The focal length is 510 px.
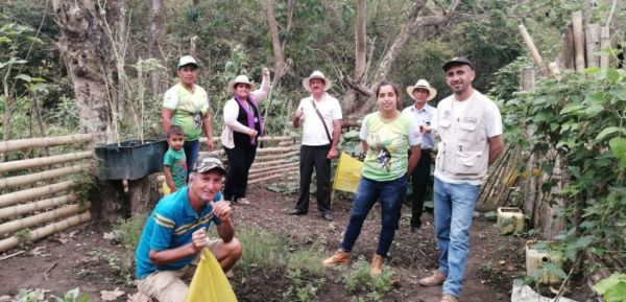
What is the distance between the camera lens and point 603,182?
2766 millimetres

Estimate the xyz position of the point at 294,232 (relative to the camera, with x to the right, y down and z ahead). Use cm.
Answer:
(-18, 78, 492)

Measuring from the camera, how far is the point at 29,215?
441 centimetres

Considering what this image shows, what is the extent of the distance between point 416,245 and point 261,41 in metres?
10.2

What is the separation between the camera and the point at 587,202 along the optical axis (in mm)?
2793

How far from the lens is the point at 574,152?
2.95m

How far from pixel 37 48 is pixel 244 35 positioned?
5.46 metres

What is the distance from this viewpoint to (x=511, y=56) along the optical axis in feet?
52.7

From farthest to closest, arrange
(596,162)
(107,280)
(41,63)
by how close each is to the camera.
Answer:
(41,63) > (107,280) > (596,162)

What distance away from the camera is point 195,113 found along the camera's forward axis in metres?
4.74

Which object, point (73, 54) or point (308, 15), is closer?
point (73, 54)

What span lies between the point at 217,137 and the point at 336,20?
9217mm

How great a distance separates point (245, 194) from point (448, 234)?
3.20 meters

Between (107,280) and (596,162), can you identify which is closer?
(596,162)

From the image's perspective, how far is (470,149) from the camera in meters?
3.33

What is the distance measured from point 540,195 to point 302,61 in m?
9.40

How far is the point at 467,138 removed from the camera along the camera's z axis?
10.9 feet

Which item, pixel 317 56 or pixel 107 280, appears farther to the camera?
pixel 317 56

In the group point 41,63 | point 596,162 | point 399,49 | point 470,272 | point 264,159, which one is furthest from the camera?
point 41,63

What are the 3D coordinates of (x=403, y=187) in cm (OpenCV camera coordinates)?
(69, 28, 390)

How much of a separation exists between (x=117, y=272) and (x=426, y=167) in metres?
3.15

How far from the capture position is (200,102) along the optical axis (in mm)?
4785

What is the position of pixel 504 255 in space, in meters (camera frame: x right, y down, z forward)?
(1.76, 0.96, 4.70)
